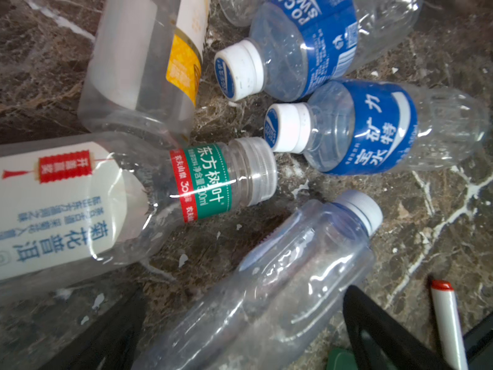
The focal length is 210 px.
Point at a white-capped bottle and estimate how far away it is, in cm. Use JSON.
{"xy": [366, 127], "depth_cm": 12.2}
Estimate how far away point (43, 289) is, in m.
0.09
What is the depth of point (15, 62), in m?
0.14
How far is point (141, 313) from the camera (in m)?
0.09
